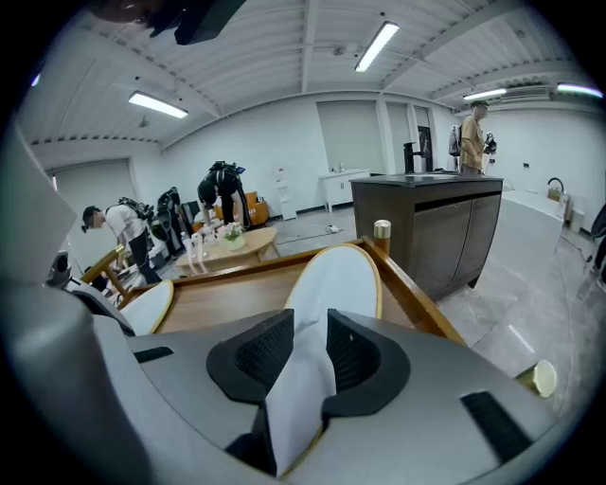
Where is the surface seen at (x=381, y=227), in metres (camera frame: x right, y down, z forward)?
(0.101, -0.021, 0.192)

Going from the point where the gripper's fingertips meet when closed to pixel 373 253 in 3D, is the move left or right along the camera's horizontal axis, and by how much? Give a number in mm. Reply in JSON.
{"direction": "right", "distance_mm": 100}

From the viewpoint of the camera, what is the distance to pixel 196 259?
92.8 centimetres

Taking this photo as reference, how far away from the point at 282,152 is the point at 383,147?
246.0cm

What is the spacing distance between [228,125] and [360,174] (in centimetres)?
312.5

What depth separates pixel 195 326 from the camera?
15.8cm

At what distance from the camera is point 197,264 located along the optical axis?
916 millimetres

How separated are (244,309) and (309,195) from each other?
330.9cm

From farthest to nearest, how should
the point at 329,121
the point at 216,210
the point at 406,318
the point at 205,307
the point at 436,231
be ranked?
the point at 216,210, the point at 329,121, the point at 436,231, the point at 205,307, the point at 406,318

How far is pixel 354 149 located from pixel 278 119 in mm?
1840

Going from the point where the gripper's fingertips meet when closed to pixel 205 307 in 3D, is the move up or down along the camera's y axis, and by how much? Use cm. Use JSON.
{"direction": "down", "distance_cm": 5.1}

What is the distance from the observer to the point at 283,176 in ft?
9.281

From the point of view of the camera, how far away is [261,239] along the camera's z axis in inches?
41.48

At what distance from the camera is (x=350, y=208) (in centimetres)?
296.1

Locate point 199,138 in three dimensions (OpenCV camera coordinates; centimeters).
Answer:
(-259.3, -242.6, 241.7)

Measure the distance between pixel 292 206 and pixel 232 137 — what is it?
2.103m

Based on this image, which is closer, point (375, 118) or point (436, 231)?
point (436, 231)

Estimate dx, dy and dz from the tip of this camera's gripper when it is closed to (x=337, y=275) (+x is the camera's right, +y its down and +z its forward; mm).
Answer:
(35, -19, 38)

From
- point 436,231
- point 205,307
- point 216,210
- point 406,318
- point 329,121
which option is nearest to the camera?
point 406,318

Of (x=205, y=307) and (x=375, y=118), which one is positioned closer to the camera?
(x=205, y=307)

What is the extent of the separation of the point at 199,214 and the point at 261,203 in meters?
1.624

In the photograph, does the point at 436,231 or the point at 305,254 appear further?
the point at 436,231

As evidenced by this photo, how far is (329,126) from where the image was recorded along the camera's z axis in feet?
8.862

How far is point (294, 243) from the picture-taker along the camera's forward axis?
1967mm

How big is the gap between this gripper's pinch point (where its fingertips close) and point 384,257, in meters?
0.136

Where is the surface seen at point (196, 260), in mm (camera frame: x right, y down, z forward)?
(-862, 142, 917)

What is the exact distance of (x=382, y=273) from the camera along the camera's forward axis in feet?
0.570
